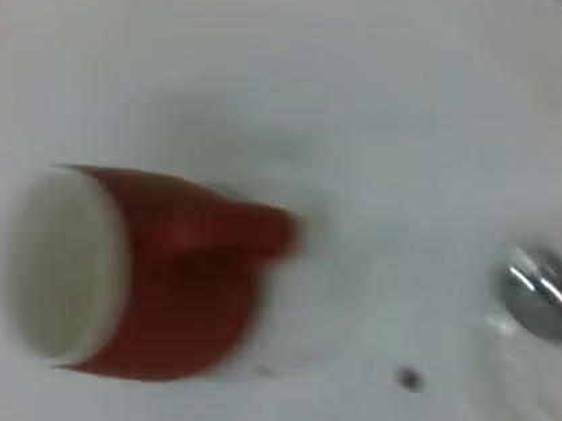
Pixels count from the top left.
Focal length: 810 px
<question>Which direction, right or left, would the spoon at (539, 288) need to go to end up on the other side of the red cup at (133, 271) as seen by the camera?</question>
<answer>left</answer>
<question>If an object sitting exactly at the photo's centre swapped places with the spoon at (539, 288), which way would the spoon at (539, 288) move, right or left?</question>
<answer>left</answer>
